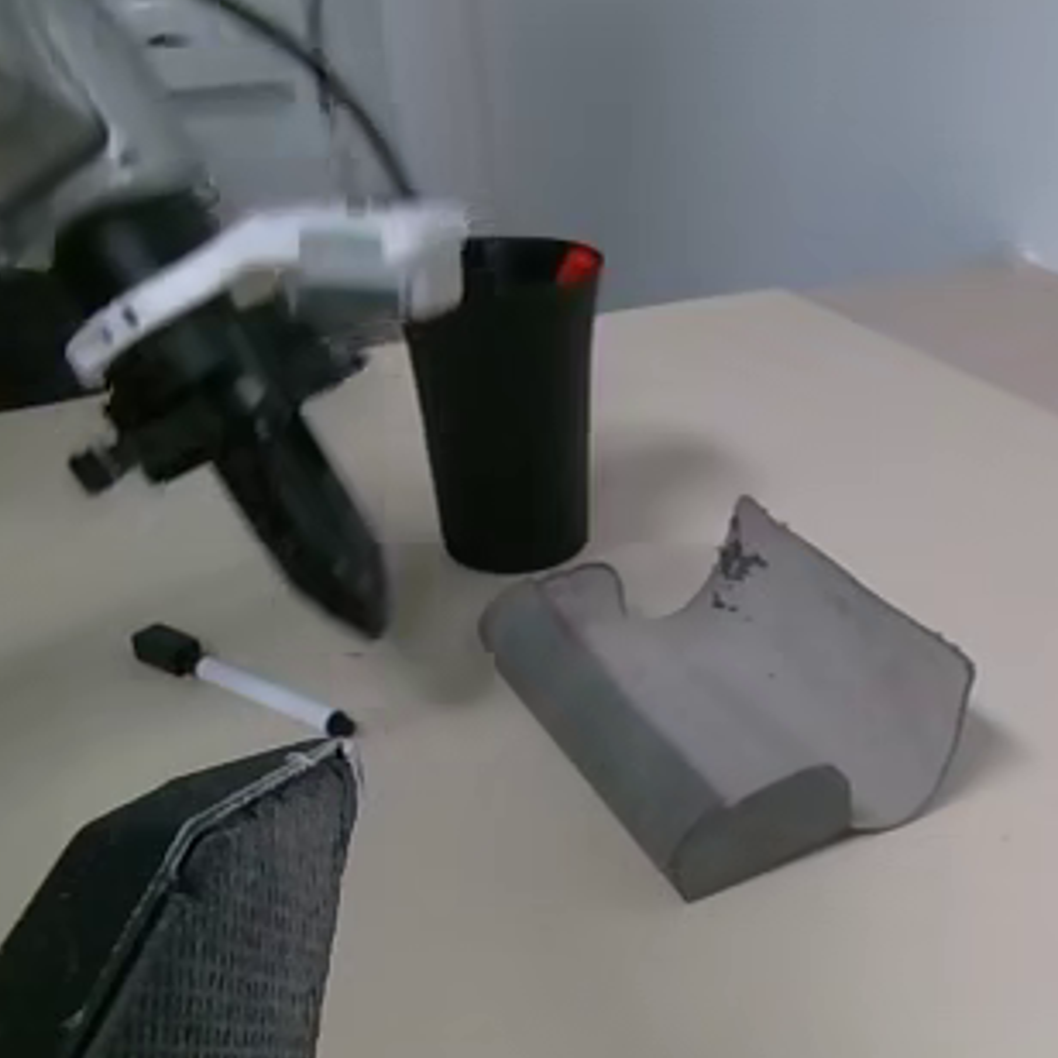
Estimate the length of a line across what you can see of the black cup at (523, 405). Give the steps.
Physical span ≈ 6.4 cm
Edge pixels: (420, 400), (588, 409)
Span in pixels = sqrt((588 - 420)^2 + (409 - 400)^2) = 168 px
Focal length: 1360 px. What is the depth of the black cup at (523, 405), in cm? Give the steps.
Distance = focal length * physical span / span in pixels = 1360 * 6.4 / 168 = 51.8 cm
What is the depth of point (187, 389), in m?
0.370
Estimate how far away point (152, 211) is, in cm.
37.8
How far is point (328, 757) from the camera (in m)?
0.097
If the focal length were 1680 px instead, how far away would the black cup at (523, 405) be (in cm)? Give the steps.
Distance = focal length * physical span / span in pixels = 1680 * 6.4 / 168 = 64.0 cm
